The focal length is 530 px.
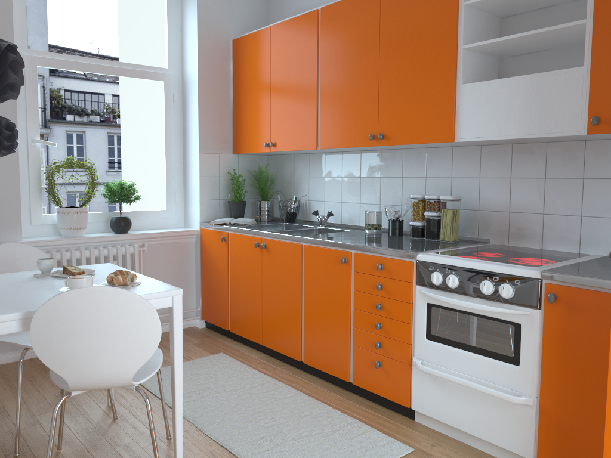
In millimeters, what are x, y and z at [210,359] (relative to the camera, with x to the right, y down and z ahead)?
(-532, 914, 3549)

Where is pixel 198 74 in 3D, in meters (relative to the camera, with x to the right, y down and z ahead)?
(-0.71, -1.17, 4.14)

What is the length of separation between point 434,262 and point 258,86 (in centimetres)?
218

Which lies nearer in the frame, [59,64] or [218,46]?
[59,64]

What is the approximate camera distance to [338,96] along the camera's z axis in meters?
3.38

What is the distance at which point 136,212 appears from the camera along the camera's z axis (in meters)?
4.15

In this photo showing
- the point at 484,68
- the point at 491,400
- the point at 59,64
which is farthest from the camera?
the point at 59,64

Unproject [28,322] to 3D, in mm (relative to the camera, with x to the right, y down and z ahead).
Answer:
(-899, 342, 1824)

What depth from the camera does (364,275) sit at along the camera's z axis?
2856 mm

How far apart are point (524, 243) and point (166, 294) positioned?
190 centimetres

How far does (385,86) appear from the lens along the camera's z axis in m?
3.07

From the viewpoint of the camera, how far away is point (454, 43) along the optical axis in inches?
106

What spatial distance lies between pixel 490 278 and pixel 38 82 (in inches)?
125

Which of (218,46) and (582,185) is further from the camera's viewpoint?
(218,46)

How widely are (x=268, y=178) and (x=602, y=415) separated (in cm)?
286

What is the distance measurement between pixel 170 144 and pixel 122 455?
258 cm

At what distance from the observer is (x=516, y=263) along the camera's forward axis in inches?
89.2

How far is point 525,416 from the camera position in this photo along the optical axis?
2183 millimetres

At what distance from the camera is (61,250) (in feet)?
11.7

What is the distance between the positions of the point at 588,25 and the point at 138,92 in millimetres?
3081

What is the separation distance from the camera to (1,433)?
99.8 inches

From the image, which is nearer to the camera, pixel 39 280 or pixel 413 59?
pixel 39 280

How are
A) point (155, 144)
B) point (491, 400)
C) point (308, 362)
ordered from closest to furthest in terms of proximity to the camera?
1. point (491, 400)
2. point (308, 362)
3. point (155, 144)
